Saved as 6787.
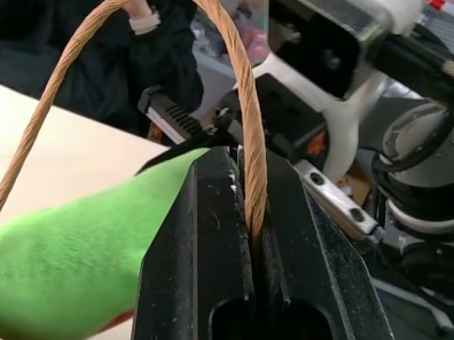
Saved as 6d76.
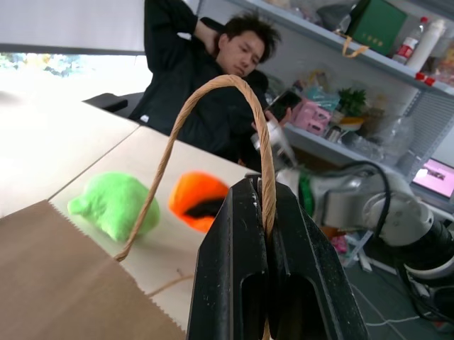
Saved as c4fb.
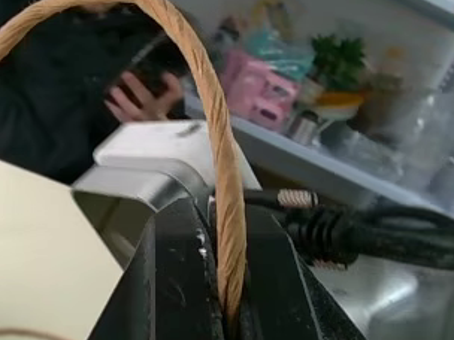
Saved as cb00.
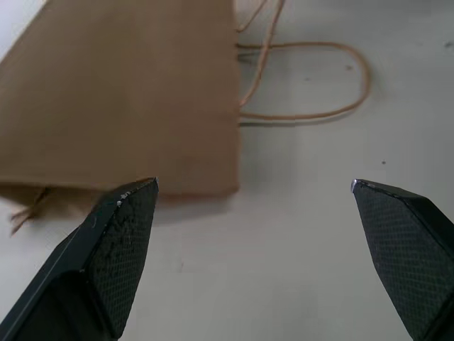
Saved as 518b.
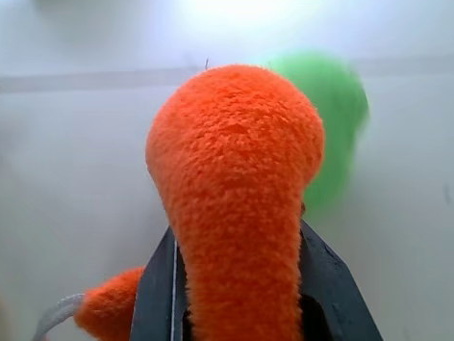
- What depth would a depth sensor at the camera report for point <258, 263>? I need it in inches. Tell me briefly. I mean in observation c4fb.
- Maybe 2.9 inches.
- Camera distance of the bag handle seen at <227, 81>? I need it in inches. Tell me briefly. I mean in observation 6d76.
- Estimated at 3.7 inches.
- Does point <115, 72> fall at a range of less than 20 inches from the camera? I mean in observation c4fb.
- no
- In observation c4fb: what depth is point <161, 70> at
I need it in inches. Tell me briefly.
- Its depth is about 33.7 inches.
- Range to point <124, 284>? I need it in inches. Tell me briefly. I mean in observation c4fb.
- 2.8 inches, roughly.
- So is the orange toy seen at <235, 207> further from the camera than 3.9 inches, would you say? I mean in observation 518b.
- no
